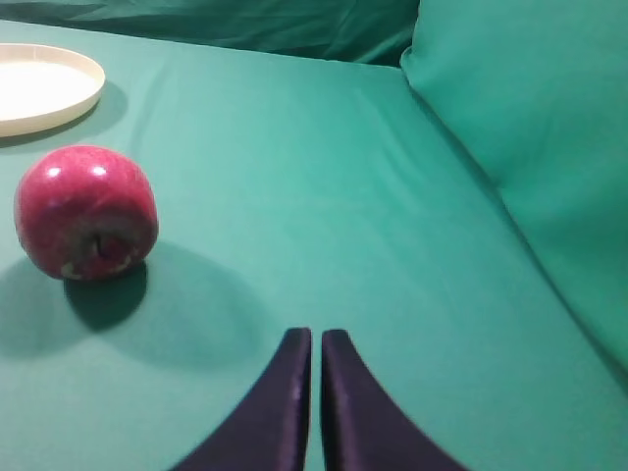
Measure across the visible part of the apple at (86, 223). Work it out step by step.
True span ≈ 6.2 cm
Opposite edges: (86, 145), (86, 280)
Span in the image = 280 - 145 = 135 px
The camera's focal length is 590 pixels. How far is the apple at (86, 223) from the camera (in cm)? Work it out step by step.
Distance = focal length × true span / span in the image = 590 × 6.2 / 135 = 27.1 cm
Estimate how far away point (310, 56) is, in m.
0.66
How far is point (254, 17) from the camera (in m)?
0.64
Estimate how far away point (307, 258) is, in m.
0.35
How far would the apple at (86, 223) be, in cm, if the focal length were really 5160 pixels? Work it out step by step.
Distance = focal length × true span / span in the image = 5160 × 6.2 / 135 = 237.0 cm
